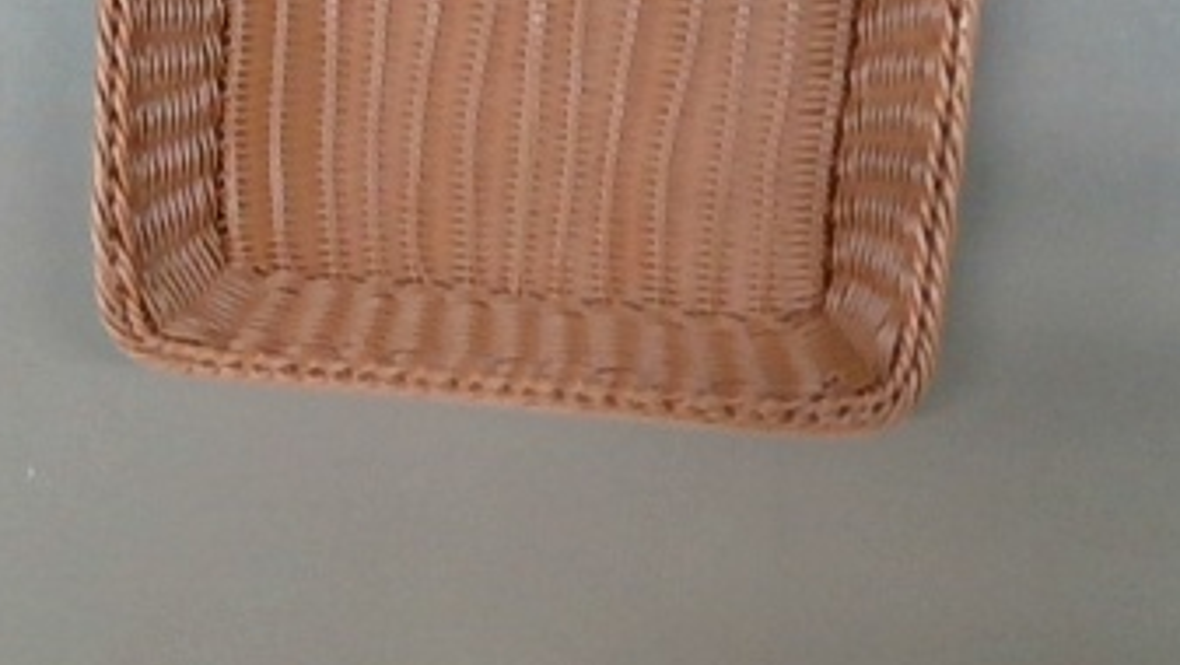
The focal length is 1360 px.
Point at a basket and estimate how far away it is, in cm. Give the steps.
Pixel: (512, 92)
Edge pixels: (100, 59), (962, 132)
Size in pixels = √((962 − 100)² + (132 − 59)²) = 865 px
Real size ≈ 34.3 cm
Distance from the camera = focal length × real size ÷ size in pixels = 1360 × 34.3 ÷ 865 = 53.9 cm
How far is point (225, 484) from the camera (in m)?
0.634
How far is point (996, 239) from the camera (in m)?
0.602
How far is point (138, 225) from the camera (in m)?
0.565
